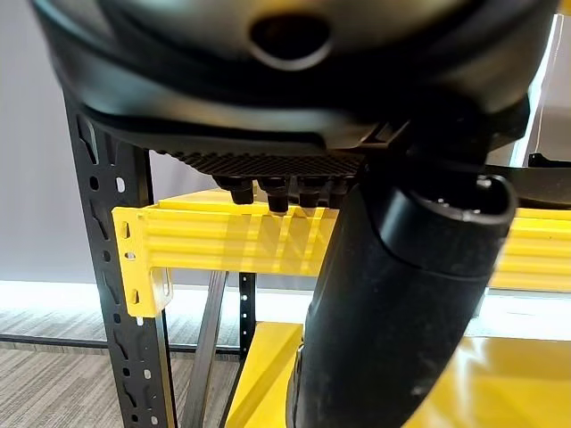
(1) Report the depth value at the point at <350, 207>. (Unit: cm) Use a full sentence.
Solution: Along the camera's viewing axis, the point at <350, 207> is 7.3 cm out.
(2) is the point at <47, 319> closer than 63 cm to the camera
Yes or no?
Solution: No
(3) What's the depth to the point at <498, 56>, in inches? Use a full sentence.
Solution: The estimated depth of the point at <498, 56> from the camera is 1.9 in.
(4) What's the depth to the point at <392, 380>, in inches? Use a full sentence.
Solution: Along the camera's viewing axis, the point at <392, 380> is 2.7 in out.
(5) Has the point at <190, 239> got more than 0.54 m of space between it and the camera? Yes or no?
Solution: No
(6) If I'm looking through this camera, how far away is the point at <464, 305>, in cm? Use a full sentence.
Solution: In this image, the depth of the point at <464, 305> is roughly 6.4 cm.
